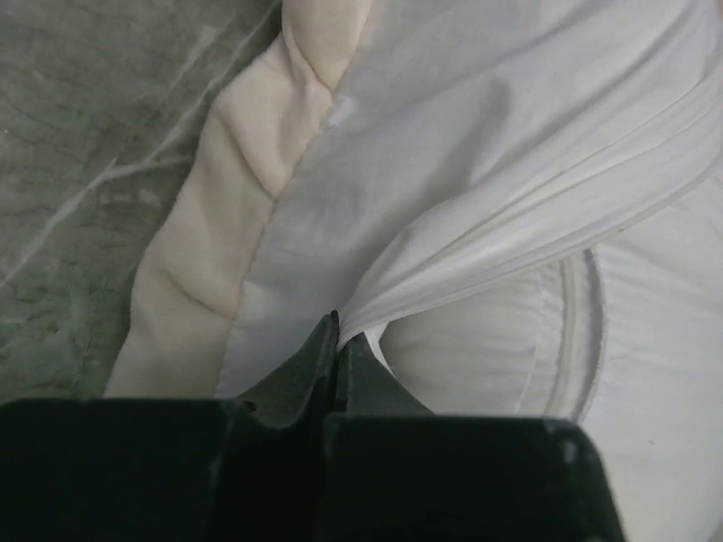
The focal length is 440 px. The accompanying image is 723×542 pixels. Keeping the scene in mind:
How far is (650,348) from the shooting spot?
0.692 ft

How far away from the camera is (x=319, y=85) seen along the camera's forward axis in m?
0.189

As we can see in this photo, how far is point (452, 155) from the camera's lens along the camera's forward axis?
0.596 ft

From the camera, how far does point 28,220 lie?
14.8 centimetres

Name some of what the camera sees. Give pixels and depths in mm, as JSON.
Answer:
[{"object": "ruffle", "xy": [243, 215], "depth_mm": 174}]

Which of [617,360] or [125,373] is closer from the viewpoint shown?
[125,373]

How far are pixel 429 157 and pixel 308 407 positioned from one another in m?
0.132

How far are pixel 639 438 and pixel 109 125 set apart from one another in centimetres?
26.4

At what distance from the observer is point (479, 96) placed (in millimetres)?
189

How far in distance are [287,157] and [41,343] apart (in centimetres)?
11.3

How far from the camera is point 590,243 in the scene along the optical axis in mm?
197

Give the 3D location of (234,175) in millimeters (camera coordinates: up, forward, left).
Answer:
(39, 175, 50)

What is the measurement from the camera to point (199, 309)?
0.168m

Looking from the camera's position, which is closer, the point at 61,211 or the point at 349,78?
the point at 61,211

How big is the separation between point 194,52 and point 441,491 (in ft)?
0.646

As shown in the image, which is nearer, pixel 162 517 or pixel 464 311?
pixel 162 517

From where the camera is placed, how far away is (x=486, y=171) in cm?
18.0

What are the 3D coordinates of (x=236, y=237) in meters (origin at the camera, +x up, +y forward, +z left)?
(0.014, 0.172, 0.048)
